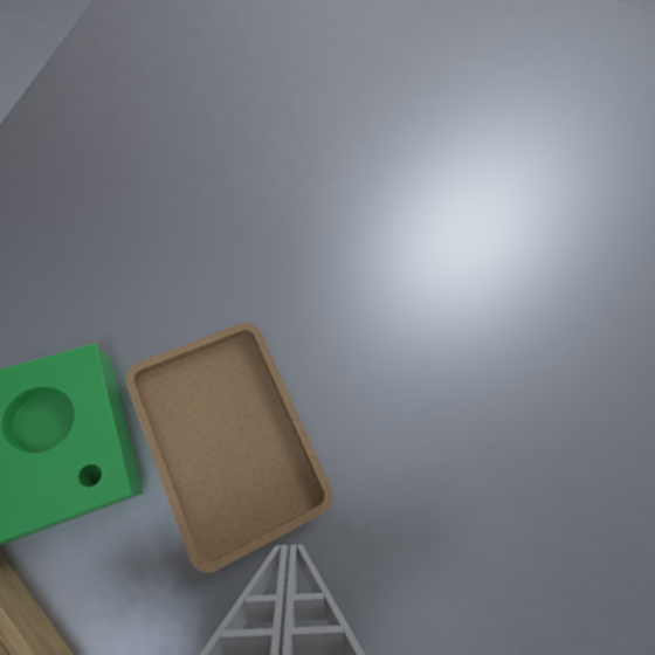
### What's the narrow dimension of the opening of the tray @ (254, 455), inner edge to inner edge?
0.06 meters

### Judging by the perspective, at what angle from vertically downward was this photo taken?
21°

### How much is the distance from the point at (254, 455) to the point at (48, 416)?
0.08 meters

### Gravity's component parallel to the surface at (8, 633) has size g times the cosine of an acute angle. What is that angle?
89°

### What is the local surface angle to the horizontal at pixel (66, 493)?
0°

